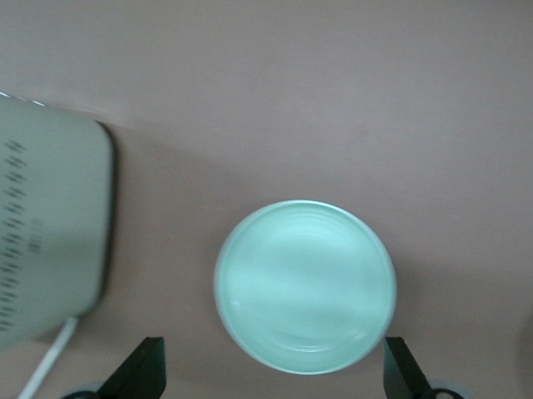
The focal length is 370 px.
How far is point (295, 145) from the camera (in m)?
0.430
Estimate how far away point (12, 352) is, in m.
0.498
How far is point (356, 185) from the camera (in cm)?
42.4
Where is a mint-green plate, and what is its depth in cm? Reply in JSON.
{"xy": [305, 282], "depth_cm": 43.4}
